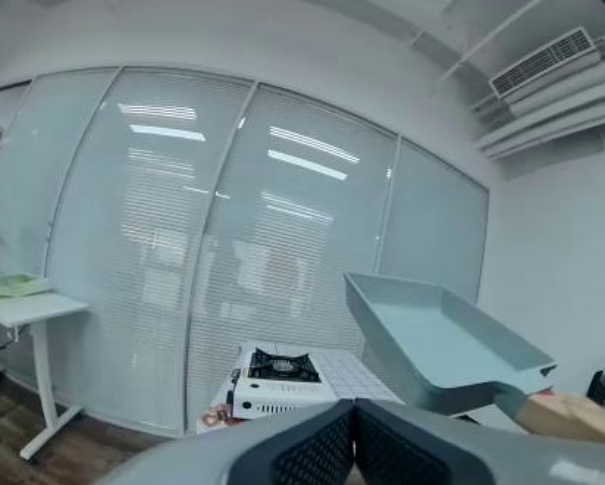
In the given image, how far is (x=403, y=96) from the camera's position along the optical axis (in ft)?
5.294

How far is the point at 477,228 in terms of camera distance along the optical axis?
154.4 centimetres

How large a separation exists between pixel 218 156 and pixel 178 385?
4.469 feet

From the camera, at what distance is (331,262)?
52.72 inches

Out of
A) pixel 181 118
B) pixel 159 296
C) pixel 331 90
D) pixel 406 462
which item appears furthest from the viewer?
pixel 331 90

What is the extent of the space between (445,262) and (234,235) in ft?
4.827

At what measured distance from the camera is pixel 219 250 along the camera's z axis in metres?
1.280

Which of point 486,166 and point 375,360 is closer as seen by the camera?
point 375,360

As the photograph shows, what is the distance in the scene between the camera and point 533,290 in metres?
1.050

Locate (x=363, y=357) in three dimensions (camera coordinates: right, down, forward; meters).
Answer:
(0.374, 0.746, 1.264)

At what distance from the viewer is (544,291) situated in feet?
3.184

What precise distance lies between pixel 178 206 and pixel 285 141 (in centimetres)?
73.4

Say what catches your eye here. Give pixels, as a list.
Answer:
- pan (441, 344)

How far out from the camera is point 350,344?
4.180 ft

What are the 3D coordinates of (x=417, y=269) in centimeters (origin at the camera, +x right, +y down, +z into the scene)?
(79.8, 17.0, 139.8)

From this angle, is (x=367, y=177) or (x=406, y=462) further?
(x=367, y=177)

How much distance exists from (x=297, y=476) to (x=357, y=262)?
135.4 centimetres

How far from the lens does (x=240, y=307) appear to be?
1.243 m
